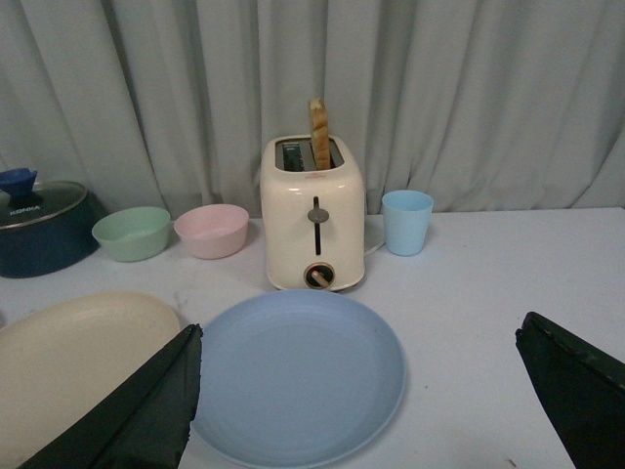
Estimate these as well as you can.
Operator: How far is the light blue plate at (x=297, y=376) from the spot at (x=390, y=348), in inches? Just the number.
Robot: 4.2
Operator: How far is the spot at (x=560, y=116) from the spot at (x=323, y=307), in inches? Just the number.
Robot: 19.4
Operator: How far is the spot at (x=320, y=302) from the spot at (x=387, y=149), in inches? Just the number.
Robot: 11.8
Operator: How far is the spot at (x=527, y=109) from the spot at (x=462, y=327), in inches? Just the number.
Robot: 14.8
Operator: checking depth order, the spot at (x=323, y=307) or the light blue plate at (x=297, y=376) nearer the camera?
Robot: light blue plate at (x=297, y=376)
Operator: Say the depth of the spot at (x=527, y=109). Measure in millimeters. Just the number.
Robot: 609
